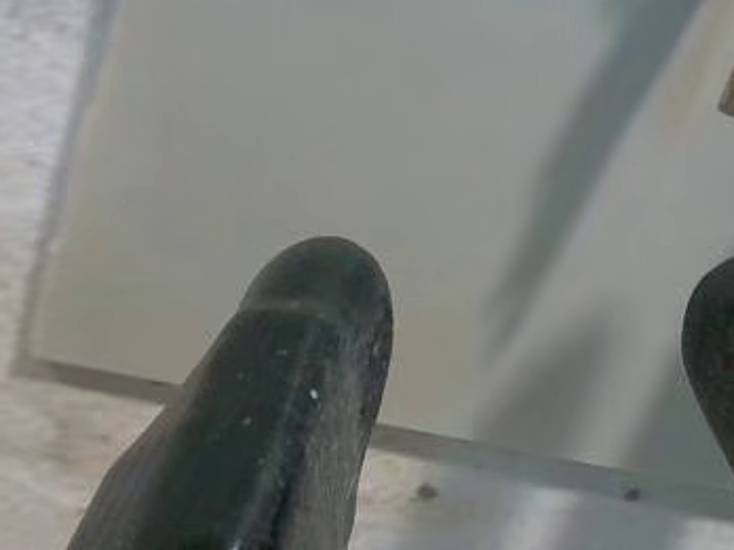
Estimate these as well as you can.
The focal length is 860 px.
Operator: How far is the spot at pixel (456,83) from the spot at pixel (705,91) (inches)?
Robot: About 2.0 in
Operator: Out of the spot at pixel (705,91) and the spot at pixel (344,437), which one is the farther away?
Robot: The spot at pixel (705,91)
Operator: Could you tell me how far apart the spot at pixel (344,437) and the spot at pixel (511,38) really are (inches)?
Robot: About 4.1 in
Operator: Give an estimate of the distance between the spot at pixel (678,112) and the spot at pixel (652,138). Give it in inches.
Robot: About 0.3 in
